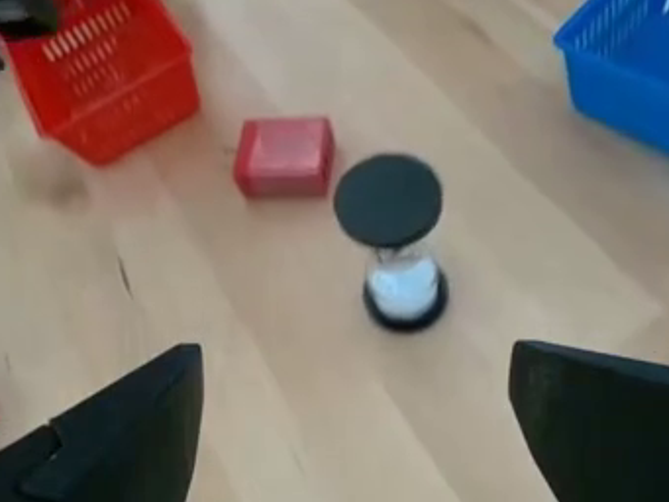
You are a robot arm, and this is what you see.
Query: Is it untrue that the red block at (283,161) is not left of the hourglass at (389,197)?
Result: yes
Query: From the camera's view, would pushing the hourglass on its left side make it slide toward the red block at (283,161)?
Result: no
